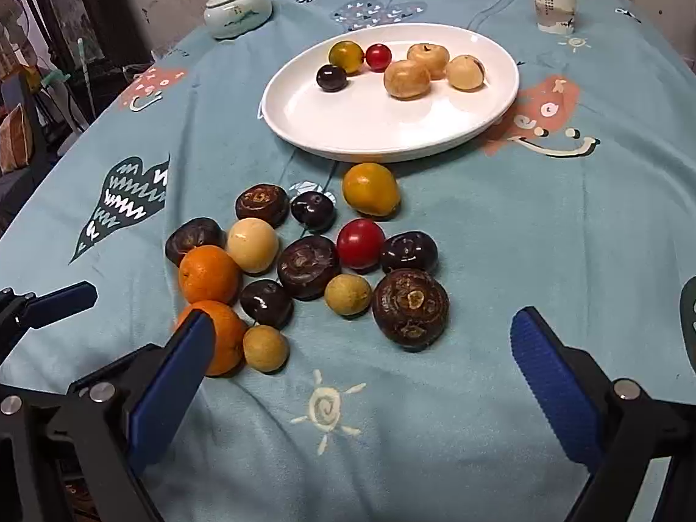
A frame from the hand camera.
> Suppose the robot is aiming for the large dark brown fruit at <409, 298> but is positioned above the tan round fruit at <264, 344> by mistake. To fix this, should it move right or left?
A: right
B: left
A
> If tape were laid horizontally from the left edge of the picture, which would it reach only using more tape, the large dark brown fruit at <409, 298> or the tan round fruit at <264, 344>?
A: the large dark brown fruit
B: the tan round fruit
A
